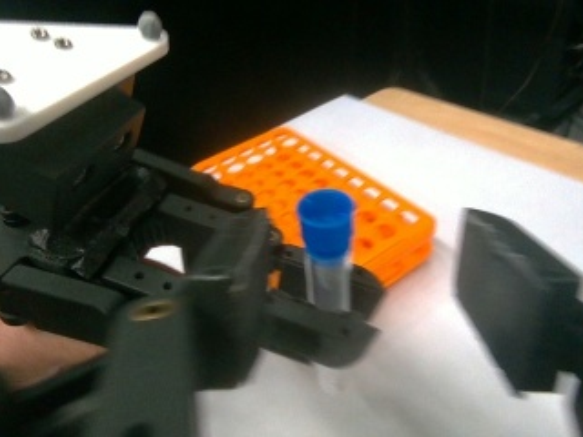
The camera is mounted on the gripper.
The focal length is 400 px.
The spot at column 365, row 110 and the spot at column 204, row 208 differ in depth, and the closer of them is the spot at column 204, row 208.
The direct distance between the spot at column 204, row 208 and the spot at column 288, row 150 works out to two hundred seventy-three millimetres.
Straight-line distance, the spot at column 237, row 321 to the spot at column 527, row 68: one thousand five hundred seventy-seven millimetres.
